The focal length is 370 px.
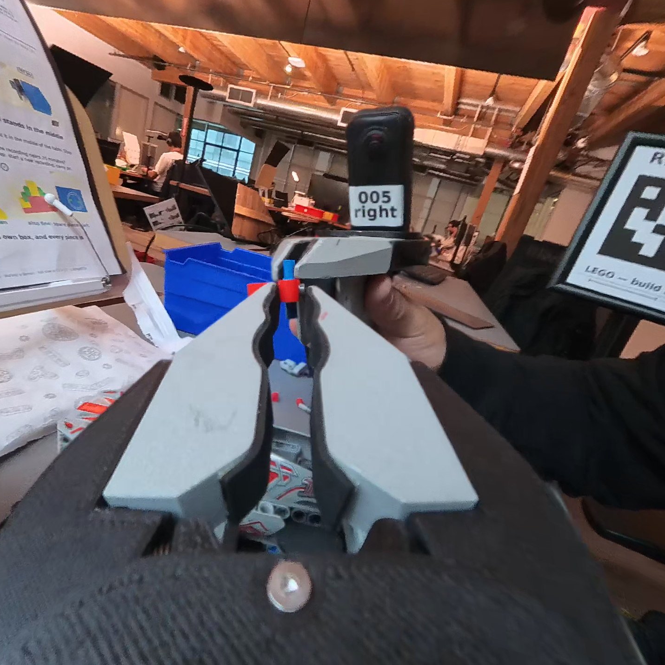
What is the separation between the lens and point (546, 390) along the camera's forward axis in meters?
0.350

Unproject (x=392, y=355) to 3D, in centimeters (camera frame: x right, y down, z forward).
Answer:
(1.5, 0.6, 10.0)

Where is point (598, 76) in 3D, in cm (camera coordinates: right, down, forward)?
(243.8, -238.6, 373.4)

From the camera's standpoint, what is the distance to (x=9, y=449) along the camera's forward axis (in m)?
0.218

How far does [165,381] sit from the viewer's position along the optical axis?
85mm

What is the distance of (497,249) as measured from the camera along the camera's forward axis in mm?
3035

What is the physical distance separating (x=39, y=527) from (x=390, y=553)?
55mm

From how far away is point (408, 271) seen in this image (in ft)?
4.144

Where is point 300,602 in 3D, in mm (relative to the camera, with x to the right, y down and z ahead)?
(-5, 36, 51)

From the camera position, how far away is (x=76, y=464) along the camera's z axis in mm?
65

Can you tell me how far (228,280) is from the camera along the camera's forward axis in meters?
0.455

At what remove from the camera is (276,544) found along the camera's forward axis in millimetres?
197

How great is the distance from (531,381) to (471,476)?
1.037 feet

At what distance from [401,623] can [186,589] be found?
0.028m

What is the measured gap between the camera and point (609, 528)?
441mm
